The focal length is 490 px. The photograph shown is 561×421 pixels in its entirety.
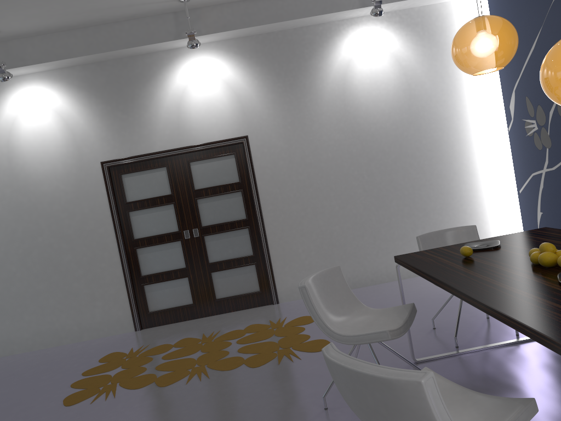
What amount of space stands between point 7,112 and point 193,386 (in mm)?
3979

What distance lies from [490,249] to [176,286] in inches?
152

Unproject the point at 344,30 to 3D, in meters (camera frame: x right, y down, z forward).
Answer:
(0.76, -2.14, 5.77)

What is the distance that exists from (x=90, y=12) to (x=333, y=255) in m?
3.77

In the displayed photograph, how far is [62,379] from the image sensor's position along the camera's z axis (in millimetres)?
4551

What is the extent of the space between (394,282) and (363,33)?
3.01 m

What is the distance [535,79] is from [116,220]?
4812 mm

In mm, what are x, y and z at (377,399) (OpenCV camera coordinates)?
(311, 607, 1562)

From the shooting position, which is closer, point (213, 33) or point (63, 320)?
point (213, 33)

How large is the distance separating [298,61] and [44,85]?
298cm

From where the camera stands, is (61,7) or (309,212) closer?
(61,7)

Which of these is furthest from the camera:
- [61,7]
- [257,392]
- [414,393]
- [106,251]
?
[106,251]

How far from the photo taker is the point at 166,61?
18.7 ft

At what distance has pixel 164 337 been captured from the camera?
17.5ft

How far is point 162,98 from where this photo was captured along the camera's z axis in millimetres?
5714

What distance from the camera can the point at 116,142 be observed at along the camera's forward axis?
5.72m

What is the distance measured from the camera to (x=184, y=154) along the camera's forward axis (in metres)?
5.78

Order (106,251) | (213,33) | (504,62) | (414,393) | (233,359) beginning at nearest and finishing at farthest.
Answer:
1. (414,393)
2. (504,62)
3. (233,359)
4. (213,33)
5. (106,251)

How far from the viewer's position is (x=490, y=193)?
19.5ft

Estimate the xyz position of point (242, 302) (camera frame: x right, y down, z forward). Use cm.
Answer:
(-46, 111, 590)

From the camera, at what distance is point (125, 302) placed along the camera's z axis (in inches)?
229

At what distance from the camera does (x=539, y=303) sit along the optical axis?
1946 mm
